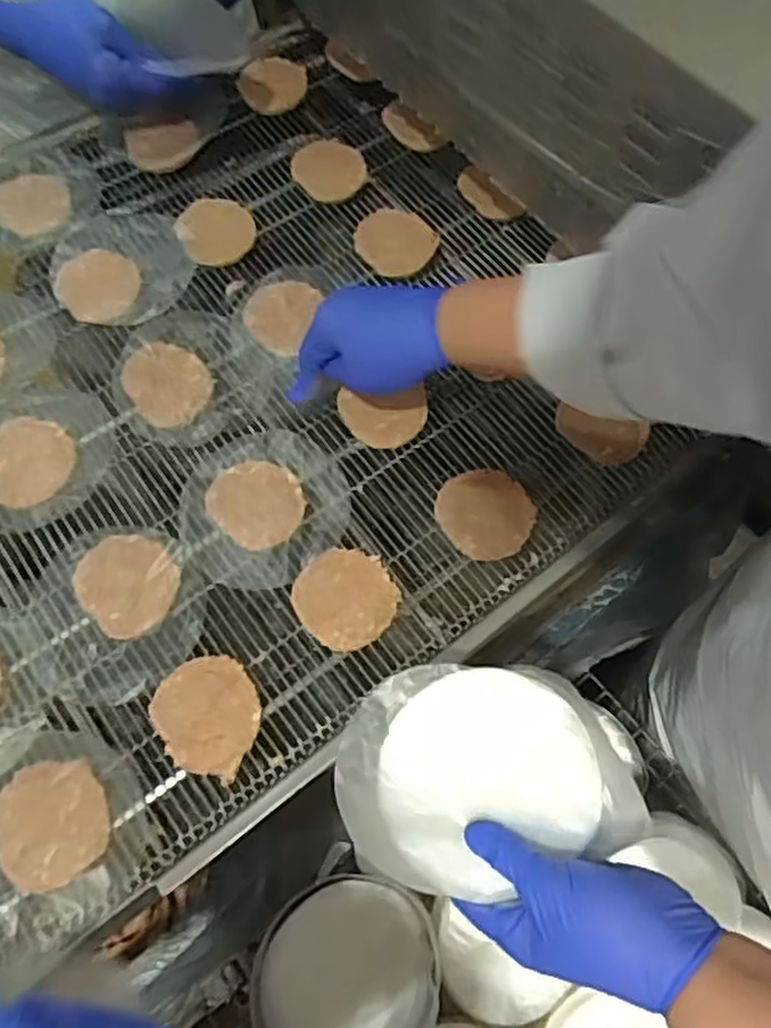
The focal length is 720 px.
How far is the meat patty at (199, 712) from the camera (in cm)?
46.8
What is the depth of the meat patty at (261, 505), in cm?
52.8
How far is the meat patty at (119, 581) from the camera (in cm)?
50.0
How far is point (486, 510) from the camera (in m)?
0.527
